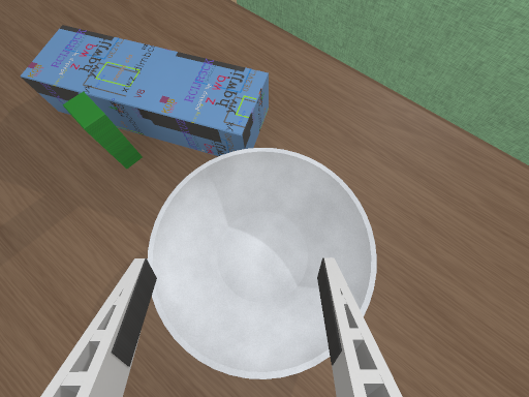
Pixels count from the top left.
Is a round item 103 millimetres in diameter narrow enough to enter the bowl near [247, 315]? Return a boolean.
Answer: True
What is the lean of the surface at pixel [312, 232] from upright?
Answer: ~56°.
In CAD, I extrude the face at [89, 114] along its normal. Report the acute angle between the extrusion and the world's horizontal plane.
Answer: ~90°.
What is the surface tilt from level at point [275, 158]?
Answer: ~58°.
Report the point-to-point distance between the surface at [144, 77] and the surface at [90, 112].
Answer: ~58 millimetres.
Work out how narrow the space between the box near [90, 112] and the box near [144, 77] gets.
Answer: ~8 millimetres.
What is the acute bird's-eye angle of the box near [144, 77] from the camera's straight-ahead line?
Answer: ~70°.
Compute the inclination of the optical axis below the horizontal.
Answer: ~69°.
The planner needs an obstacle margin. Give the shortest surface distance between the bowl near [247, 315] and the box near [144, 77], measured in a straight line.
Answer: ~8 millimetres.
